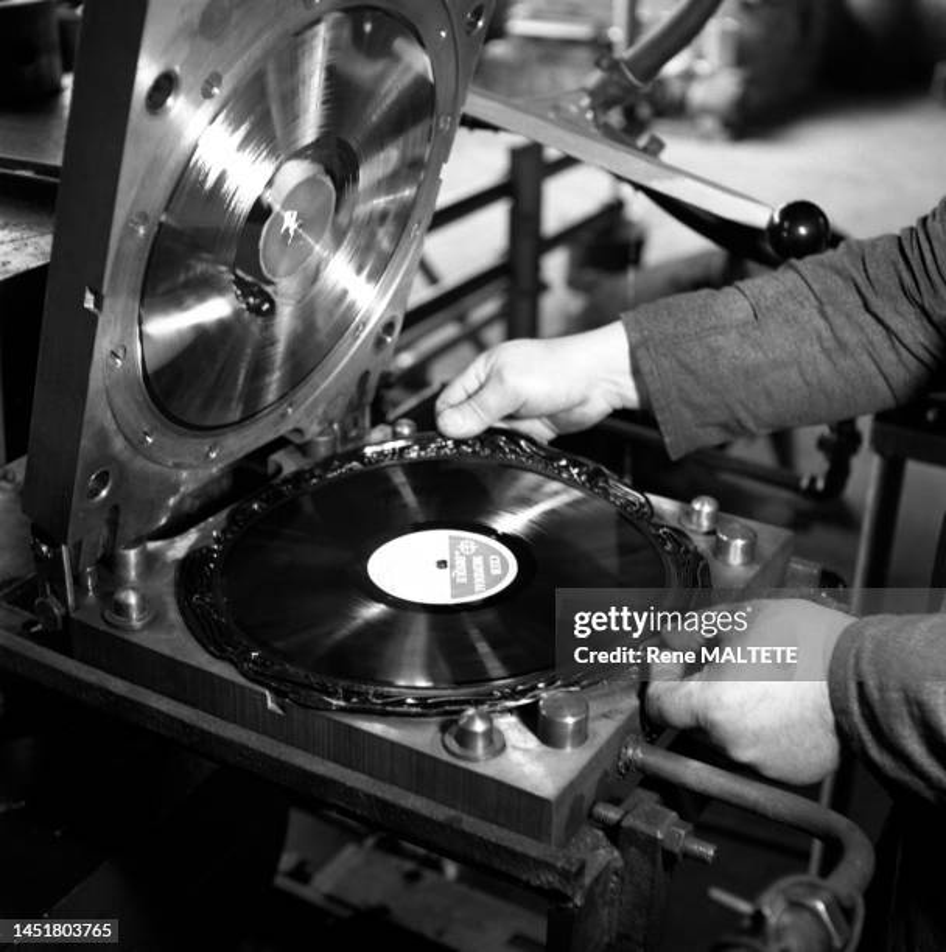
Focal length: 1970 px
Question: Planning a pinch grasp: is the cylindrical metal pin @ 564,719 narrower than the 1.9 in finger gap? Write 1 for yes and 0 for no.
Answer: 1

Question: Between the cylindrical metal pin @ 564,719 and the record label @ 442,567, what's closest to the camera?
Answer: the cylindrical metal pin

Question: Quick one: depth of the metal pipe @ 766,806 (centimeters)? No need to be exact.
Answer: roughly 115 cm

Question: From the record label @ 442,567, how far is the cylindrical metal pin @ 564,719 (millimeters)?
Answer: roughly 232 mm

